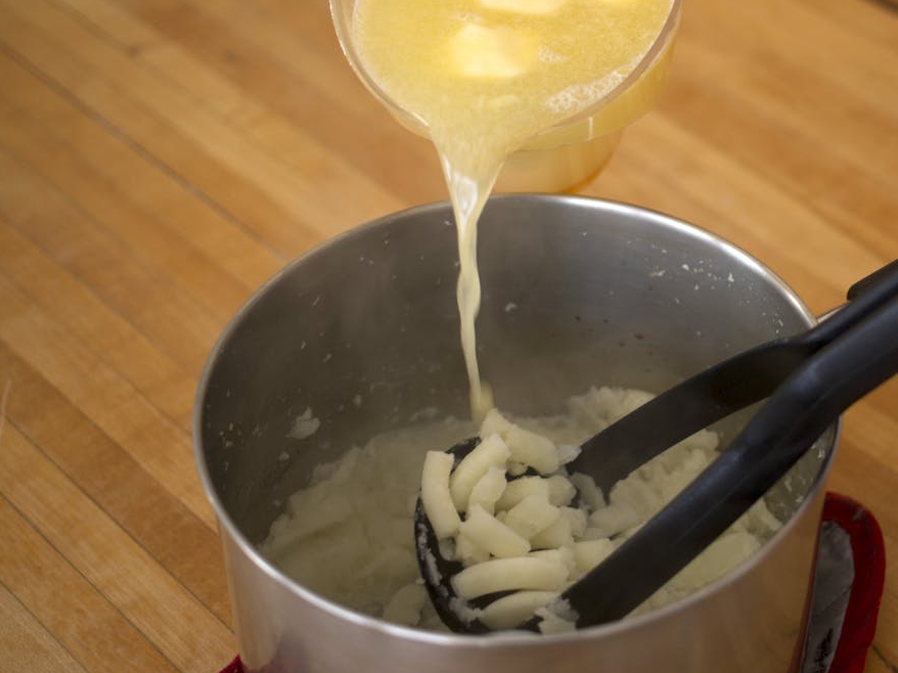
How long is the pot rim in actual size in cm? Answer in JSON. Answer: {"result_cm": 18.0}
Check the length of the potato chunk near (510,577). (in cm) Answer in JSON. Answer: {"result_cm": 3.7}
